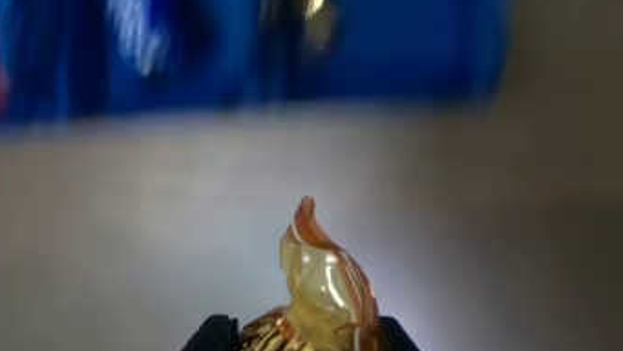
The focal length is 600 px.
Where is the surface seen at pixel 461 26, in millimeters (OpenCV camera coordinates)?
(72, -72, 284)

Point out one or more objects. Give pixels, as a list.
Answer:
- gold-wrapped candy [320, 298]

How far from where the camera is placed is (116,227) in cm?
31.9

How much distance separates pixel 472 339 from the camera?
29.9 cm

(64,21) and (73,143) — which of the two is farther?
(73,143)

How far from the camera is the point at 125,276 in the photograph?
1.045 feet

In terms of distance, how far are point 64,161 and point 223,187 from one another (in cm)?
8.9

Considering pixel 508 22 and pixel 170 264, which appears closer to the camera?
pixel 508 22

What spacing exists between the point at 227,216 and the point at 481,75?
0.145 meters

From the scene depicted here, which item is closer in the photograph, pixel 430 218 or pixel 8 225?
pixel 430 218

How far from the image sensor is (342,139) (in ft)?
0.997

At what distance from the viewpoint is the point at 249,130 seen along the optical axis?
1.015ft

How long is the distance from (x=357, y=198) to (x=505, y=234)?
0.075 metres

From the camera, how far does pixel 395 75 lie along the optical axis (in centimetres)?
29.6

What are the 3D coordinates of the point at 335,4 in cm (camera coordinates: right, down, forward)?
(1.2, -8.7, 29.9)

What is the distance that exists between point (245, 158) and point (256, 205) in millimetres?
25

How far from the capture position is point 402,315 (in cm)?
30.2

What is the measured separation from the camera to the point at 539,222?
294 mm
